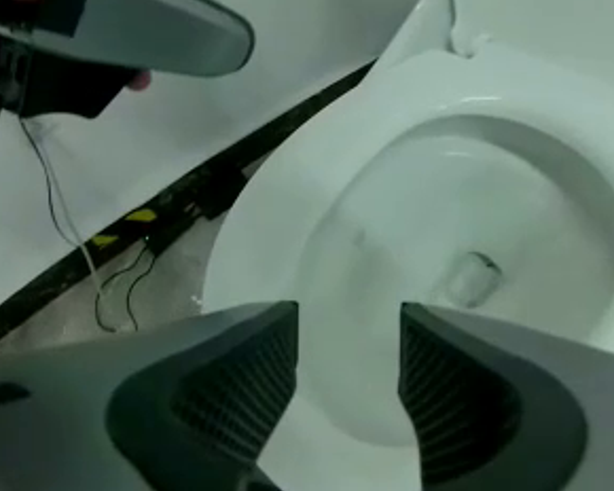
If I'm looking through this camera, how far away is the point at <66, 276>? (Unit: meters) About 0.791 m.
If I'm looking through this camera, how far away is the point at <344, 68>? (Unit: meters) About 0.887 m.
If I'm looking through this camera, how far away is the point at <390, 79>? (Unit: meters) About 0.303 m.
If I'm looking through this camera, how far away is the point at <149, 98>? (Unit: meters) About 0.632 m.
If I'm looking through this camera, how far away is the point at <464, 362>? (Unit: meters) About 0.071 m.
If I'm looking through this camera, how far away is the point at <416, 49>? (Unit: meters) About 0.321 m.
